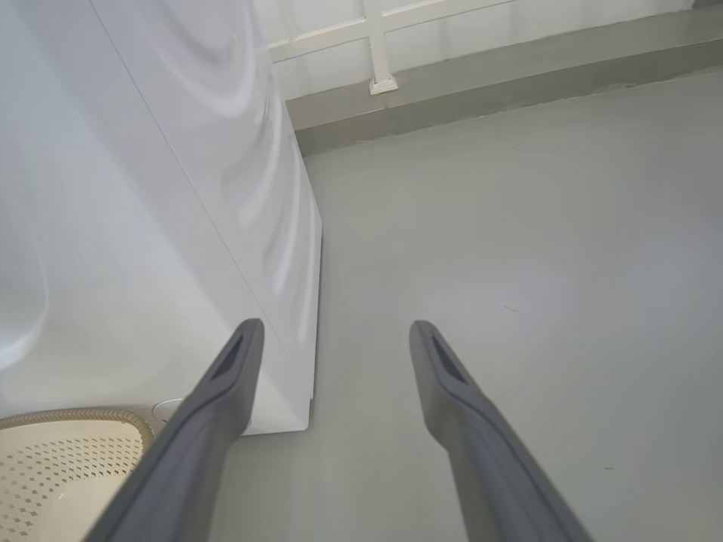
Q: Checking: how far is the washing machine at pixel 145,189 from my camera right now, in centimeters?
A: 20.0 cm
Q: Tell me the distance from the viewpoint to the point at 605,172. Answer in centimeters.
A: 69.4 cm
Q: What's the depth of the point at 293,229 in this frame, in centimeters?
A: 51.2 cm
